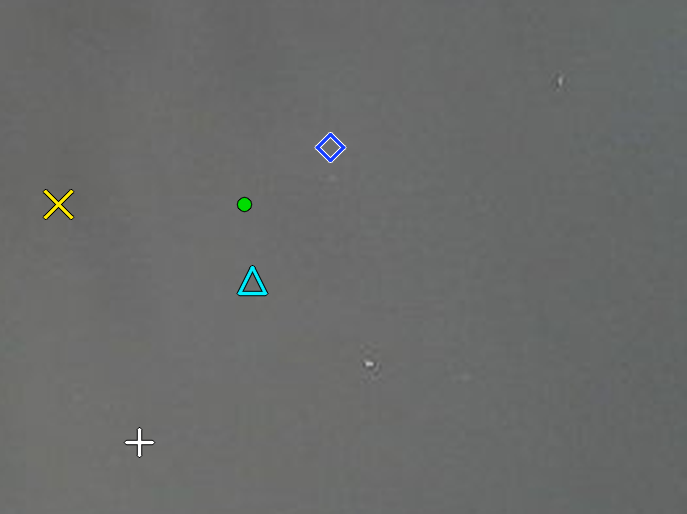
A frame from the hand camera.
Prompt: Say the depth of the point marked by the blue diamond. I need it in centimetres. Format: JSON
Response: {"result_cm": 40}

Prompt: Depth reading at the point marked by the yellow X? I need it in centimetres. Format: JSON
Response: {"result_cm": 39}

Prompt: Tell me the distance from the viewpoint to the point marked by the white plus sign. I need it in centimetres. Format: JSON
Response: {"result_cm": 39}

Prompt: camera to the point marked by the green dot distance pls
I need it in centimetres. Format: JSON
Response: {"result_cm": 39}

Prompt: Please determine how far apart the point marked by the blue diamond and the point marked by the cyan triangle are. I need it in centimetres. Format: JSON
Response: {"result_cm": 5}

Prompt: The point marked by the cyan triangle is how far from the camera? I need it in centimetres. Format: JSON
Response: {"result_cm": 39}

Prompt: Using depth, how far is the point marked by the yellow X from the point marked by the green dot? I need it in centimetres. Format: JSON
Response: {"result_cm": 6}

